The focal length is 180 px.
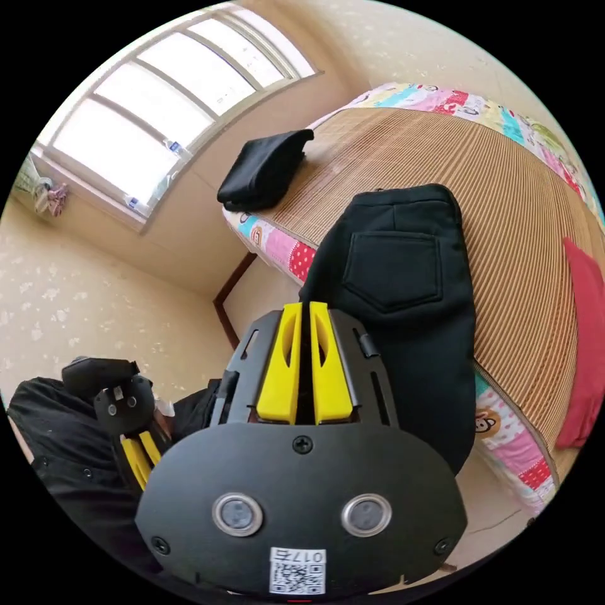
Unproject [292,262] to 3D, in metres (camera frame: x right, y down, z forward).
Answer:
(-0.024, -0.104, 0.384)

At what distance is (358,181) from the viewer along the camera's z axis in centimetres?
35.3

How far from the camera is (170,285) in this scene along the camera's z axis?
44.76 inches

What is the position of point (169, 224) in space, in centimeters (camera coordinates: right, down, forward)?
(-90.6, -57.4, 91.9)

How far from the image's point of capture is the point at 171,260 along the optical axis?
42.15 inches

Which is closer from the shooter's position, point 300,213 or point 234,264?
point 300,213

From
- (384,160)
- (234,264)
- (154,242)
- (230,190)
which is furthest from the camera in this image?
(234,264)

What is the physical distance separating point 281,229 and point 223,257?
1.066 metres

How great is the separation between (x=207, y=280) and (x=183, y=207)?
24.06 inches

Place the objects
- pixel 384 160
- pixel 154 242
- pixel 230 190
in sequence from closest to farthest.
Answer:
pixel 384 160
pixel 230 190
pixel 154 242

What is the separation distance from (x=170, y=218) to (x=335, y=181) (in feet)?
3.723

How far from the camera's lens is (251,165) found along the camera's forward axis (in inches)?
17.20

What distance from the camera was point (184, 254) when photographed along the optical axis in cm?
110.9

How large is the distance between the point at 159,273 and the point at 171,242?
0.261 metres

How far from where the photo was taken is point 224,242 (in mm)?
1225

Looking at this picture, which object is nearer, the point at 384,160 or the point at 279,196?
the point at 384,160

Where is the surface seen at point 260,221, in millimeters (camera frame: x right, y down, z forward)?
(-128, -265, 489)

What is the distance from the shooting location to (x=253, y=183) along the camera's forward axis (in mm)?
409

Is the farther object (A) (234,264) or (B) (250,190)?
(A) (234,264)

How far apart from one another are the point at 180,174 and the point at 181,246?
50.8 centimetres

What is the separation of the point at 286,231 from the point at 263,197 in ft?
0.526

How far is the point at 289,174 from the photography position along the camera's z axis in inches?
18.59

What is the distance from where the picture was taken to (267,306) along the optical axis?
121.5 centimetres
